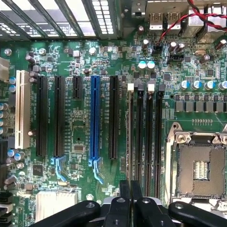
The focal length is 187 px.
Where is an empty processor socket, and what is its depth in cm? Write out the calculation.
Location: (200, 170)
Opposite edges: (200, 197), (202, 144)
Apparent size = sqrt((202 - 200)^2 + (197 - 144)^2) = 53 px
Actual size: about 5.7 cm
Distance = focal length * actual size / apparent size = 187 * 5.7 / 53 = 20.1 cm
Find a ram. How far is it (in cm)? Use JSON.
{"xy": [130, 137], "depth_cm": 20.5}
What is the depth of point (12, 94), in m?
0.21
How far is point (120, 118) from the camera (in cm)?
20.7
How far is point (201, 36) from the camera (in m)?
0.19
